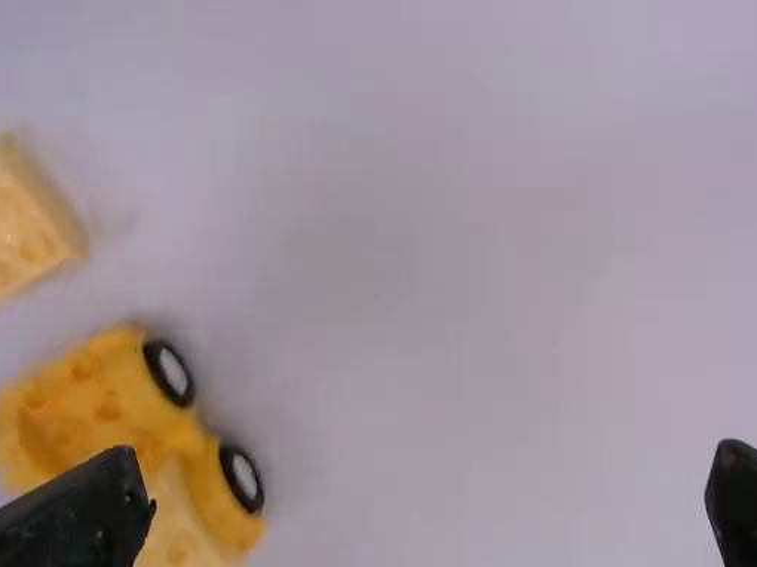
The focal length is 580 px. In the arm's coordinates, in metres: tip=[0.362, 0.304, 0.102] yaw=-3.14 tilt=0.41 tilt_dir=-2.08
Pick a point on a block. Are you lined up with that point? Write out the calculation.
Block: at (14, 229)
Where the gripper would land: (355, 322)
Error right in the picture ≈ -0.108 m
Error up in the picture ≈ 0.039 m
Picture right, in the arm's axes = (cos(yaw), sin(yaw)) = (cos(-3.14), sin(-3.14)) = (-1.000, -0.002)
Picture up, in the arm's axes = (-sin(yaw), cos(yaw)) = (0.002, -1.000)
Move = error right × picture right + error up × picture up = -0.108 × (-1.000, -0.002) + 0.039 × (0.002, -1.000) = (0.108, -0.039) m
Target = tip + move = (0.362, 0.304) + (0.108, -0.039) = (0.470, 0.265) m
Length of the move = √(0.108² + (-0.039)²) = 0.115 m
Lined up (within 0.02 m)? 0.115 ≥ 0.02, so no
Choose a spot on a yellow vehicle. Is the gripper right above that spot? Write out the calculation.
Yellow vehicle: at (119, 391)
Where the gripper would land: (355, 322)
Error right in the picture ≈ -0.080 m
Error up in the picture ≈ -0.015 m
Picture right, in the arm's axes = (cos(yaw), sin(yaw)) = (cos(-3.14), sin(-3.14)) = (-1.000, -0.002)
Picture up, in the arm's axes = (-sin(yaw), cos(yaw)) = (0.002, -1.000)
Move = error right × picture right + error up × picture up = -0.080 × (-1.000, -0.002) + (-0.015) × (0.002, -1.000) = (0.080, 0.015) m
Target = tip + move = (0.362, 0.304) + (0.080, 0.015) = (0.442, 0.319) m
Length of the move = √(0.080² + 0.015²) = 0.081 m
Lined up (within 0.02 m)? 0.081 ≥ 0.02, so no
